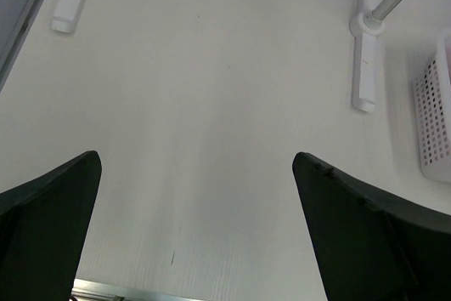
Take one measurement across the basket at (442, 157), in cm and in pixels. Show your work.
Real span ≈ 23.8 cm
Opposite edges: (444, 30), (444, 181)
Span in pixels = 181 − 30 = 151 px
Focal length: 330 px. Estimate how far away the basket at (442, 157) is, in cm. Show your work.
Distance from the camera = focal length × real span / span in pixels = 330 × 23.8 / 151 = 52.0 cm
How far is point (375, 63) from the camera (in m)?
0.607
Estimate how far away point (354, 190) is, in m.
0.096
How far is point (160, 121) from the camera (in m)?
0.487
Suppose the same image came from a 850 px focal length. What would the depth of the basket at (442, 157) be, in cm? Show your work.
Distance from the camera = focal length × real span / span in pixels = 850 × 23.8 / 151 = 134.0 cm
